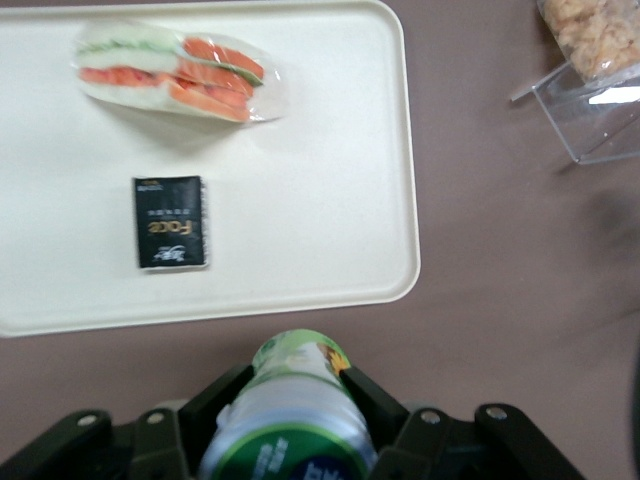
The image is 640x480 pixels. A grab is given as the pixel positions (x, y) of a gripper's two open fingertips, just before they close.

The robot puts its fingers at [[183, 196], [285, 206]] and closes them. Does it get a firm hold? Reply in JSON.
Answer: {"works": false, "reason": "finger_hits_object"}

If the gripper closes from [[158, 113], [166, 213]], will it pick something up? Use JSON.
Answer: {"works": false, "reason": "finger_hits_object"}

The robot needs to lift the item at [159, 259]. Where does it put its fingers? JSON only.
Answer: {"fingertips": [[129, 224], [222, 220]]}

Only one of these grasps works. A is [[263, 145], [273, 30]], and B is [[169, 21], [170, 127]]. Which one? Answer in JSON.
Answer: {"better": "B", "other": "misses"}

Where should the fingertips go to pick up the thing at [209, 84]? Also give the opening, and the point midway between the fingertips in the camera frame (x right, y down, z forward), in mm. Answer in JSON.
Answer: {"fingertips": [[140, 124], [150, 12]], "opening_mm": 76, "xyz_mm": [-122, -117, 260]}

